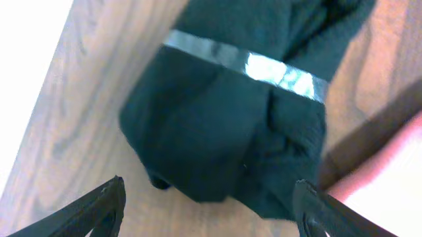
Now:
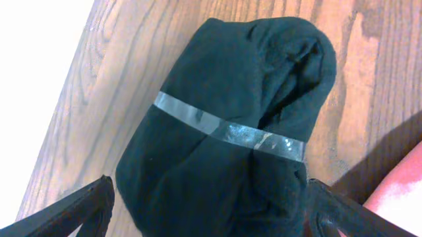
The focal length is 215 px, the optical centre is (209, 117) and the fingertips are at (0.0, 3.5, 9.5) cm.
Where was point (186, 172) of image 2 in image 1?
[198, 109]
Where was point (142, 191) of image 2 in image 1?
[149, 130]
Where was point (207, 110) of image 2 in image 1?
[225, 41]
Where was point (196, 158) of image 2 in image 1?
[210, 93]
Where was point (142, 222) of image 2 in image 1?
[149, 160]
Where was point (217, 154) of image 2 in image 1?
[234, 88]
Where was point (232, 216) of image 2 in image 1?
[246, 156]
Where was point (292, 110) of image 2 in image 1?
[321, 40]
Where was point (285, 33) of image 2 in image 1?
out of view
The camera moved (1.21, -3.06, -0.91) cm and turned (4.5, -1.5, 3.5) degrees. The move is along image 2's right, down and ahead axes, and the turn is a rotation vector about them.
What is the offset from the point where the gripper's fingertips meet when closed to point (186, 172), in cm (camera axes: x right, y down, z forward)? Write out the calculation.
Same point in image 1: (198, 109)
Lens distortion: small
Without the rotation = (198, 109) rotated by (-4.5, 1.5, -3.5) degrees = (204, 126)
Disparity in y = 126 - 172 = -46 px
Pixels from centre = 126 - 117 = 9 px
Depth = (focal length * move down - pixels from centre * move ahead) / disparity = (215 * (-3.06) - 9 * (-0.91)) / (-46) = (-657.9 - (-8.19)) / (-46) = -649.71 / (-46) = 14.1 cm
Right of the camera = (x - centre x) * depth / focal length = (186 - 209) * 14.1 / 215 = -1.5 cm
Down from the camera = (y - centre y) * depth / focal length = (172 - 117) * 14.1 / 215 = 3.6 cm
From the fingertips = (right, down, depth) - fingertips = (-1.5, 3.6, 14.1) - (0.0, 3.5, 9.5) = (-1.5, 0.1, 4.6) cm
Between the fingers? no
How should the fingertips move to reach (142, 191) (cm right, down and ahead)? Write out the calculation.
Same point in image 1: (149, 130)
Lens distortion: small
Without the rotation = (149, 130) rotated by (-4.5, 1.5, -3.5) degrees = (156, 150)
Disparity in y = 150 - 191 = -41 px
Pixels from centre = 150 - 117 = 33 px
Depth = (focal length * move down - pixels from centre * move ahead) / disparity = (215 * (-3.06) - 33 * (-0.91)) / (-41) = (-657.9 - (-30.03)) / (-41) = -627.87 / (-41) = 15.3 cm
Right of the camera = (x - centre x) * depth / focal length = (142 - 209) * 15.3 / 215 = -4.8 cm
Down from the camera = (y - centre y) * depth / focal length = (191 - 117) * 15.3 / 215 = 5.3 cm
From the fingertips = (right, down, depth) - fingertips = (-4.8, 5.3, 15.3) - (0.0, 3.5, 9.5) = (-4.8, 1.8, 5.8) cm
Between the fingers? no
